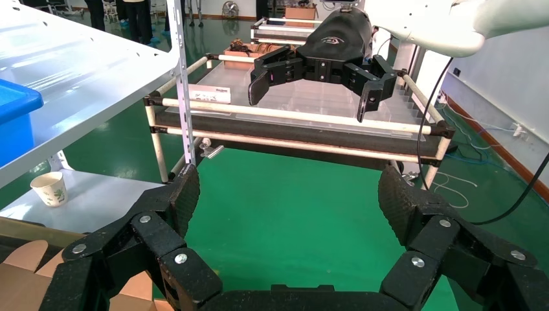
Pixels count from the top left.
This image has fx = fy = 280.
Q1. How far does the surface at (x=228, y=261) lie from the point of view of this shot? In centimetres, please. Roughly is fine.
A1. The camera is 50 centimetres from the surface at (x=228, y=261).

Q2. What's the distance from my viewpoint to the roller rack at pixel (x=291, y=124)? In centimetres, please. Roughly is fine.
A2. Roughly 100 centimetres.

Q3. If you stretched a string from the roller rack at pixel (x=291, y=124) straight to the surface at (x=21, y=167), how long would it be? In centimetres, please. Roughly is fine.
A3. About 79 centimetres apart.

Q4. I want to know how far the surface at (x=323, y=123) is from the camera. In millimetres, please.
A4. The camera is 993 millimetres from the surface at (x=323, y=123).

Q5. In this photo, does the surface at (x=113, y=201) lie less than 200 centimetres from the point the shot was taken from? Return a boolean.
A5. true

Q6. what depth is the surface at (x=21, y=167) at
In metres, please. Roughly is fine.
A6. 0.30 metres or so.

